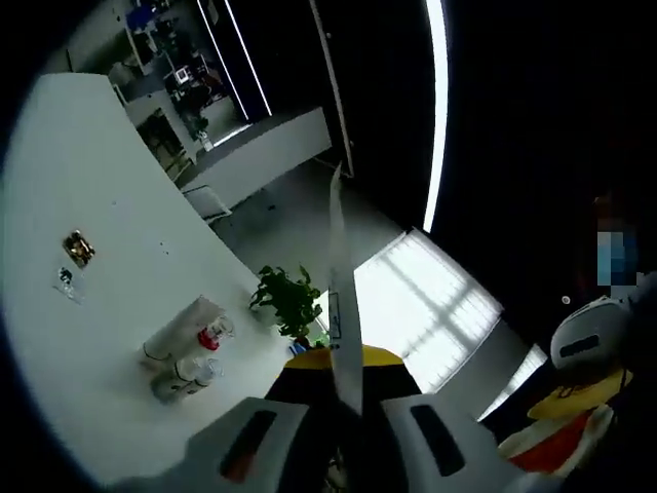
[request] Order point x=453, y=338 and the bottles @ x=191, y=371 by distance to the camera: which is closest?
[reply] bottles @ x=191, y=371
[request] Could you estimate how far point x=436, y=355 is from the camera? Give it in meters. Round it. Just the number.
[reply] 2.0
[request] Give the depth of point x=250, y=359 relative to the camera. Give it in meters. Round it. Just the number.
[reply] 0.6
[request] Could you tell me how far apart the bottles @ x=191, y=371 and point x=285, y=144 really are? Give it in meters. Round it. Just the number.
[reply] 3.1
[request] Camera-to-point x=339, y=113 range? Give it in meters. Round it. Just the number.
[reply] 2.6
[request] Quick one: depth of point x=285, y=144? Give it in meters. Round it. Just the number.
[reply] 2.8
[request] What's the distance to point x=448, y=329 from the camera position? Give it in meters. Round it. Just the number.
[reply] 2.1
